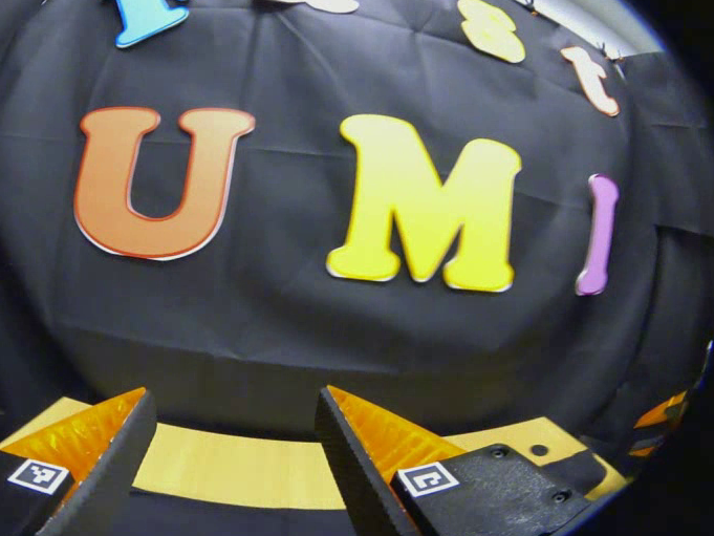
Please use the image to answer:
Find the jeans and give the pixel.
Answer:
[225,532]

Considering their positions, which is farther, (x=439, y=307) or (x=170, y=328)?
(x=439, y=307)

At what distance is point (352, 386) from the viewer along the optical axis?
53.1cm

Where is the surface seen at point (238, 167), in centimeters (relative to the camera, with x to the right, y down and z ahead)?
(-17.5, -17.8, 47.2)

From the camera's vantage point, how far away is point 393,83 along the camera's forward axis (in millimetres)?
534

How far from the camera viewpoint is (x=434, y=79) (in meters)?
0.557

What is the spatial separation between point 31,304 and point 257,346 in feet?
1.456

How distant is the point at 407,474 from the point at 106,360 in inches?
22.86

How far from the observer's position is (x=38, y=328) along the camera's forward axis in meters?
0.404

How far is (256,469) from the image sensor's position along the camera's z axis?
1.406ft

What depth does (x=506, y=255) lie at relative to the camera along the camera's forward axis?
0.575 meters

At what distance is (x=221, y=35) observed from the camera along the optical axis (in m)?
0.471

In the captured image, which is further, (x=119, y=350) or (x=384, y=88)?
(x=384, y=88)

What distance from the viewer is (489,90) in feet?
1.933

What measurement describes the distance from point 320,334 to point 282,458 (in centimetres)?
25.5

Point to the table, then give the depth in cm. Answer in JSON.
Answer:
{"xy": [237, 471], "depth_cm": 41.0}

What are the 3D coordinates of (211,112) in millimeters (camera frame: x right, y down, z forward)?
(-221, -295, 461)

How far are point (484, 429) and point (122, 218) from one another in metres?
0.863
